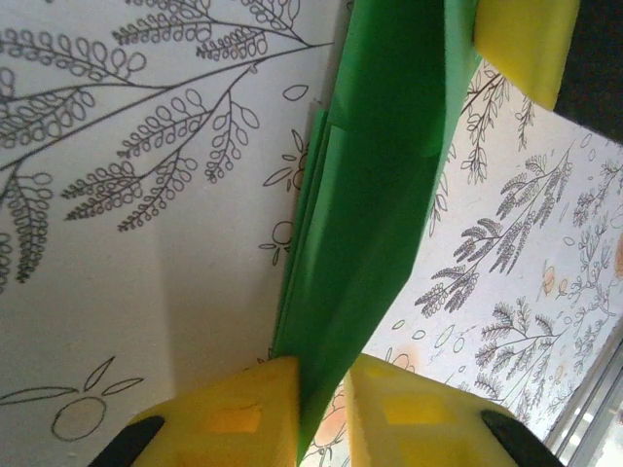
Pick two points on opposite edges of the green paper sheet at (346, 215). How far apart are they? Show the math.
True size ≈ 2.8 cm
Endpoints: (300, 201), (419, 239)
Size in the image = √((419 - 300)² + (239 - 201)²) = 125 px
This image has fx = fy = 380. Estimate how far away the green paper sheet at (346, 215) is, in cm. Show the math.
Depth = focal length × true size / size in the image = 380 × 2.8 / 125 = 8.5 cm
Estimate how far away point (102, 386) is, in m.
0.069
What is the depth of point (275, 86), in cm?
7.8
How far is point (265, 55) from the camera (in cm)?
7.6
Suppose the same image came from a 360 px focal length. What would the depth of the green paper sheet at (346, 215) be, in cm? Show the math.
Depth = focal length × true size / size in the image = 360 × 2.8 / 125 = 8.1 cm
